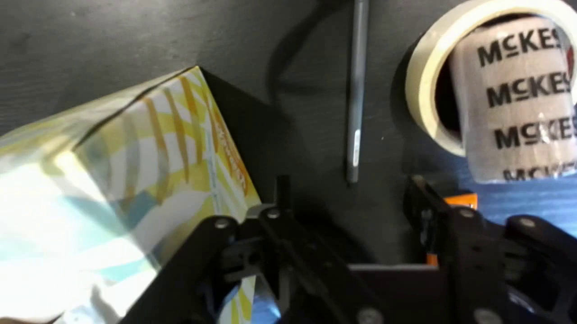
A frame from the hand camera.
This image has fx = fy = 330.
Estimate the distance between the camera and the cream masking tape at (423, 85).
about 175 mm

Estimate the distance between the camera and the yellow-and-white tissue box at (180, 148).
about 137 mm

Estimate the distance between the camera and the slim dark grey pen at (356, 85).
about 202 mm

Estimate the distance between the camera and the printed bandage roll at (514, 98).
about 154 mm

